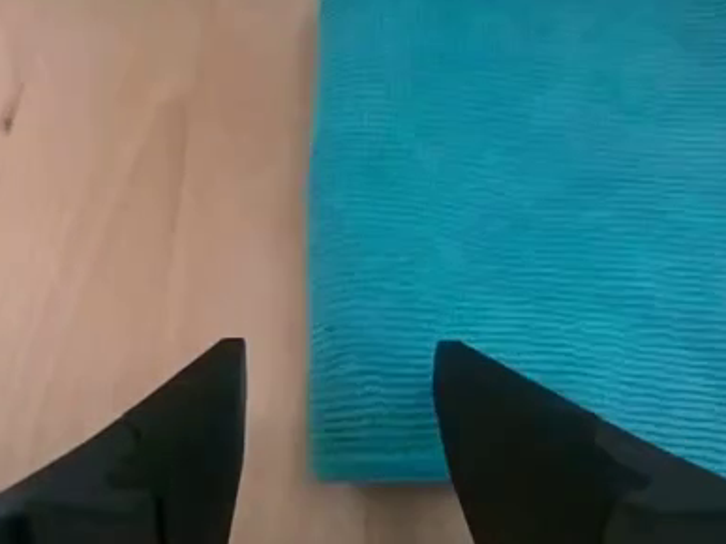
How much more remote from the camera is the spot at (635,83) than the spot at (683,364), in cm? Reply in plain English.
Answer: Estimated 2.9 cm.
How much more remote from the camera is the spot at (128,104) than the spot at (394,516), in cm? Reply in plain English.
Answer: Estimated 3.5 cm.
Would you say the spot at (45,368) lies more than 27 cm from where the camera is? Write 1 for yes and 0 for no.
Answer: 0
does the spot at (340,156) exceed 30 cm in distance from the camera
Write 1 for yes and 0 for no.
Answer: 0
For the log: distance between the spot at (635,83) and the spot at (394,516), in cm? Reply in plain English.
Answer: Estimated: 12.2 cm.
Find the distance between the spot at (59,192) and the camera. In cm, please. Reply in plain English.
Answer: The camera is 15.2 cm from the spot at (59,192).
